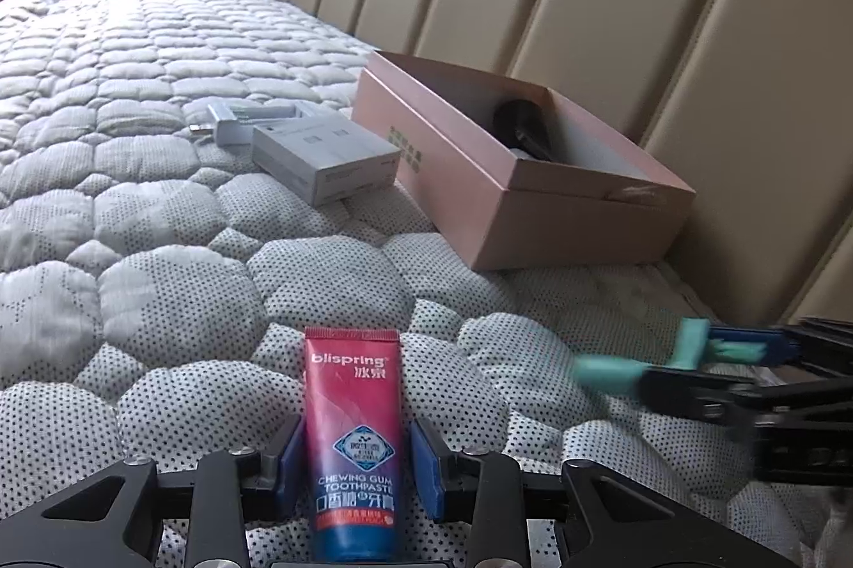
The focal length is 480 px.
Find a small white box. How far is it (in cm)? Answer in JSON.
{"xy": [325, 159], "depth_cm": 25.7}
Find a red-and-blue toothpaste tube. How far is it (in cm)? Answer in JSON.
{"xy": [353, 369], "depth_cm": 15.4}
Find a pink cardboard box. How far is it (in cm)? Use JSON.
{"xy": [609, 205], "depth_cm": 25.2}
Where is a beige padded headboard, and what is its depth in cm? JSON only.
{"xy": [715, 38], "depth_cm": 25.1}
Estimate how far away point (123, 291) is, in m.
0.19
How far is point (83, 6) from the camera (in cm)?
73.3
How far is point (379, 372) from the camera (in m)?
0.15
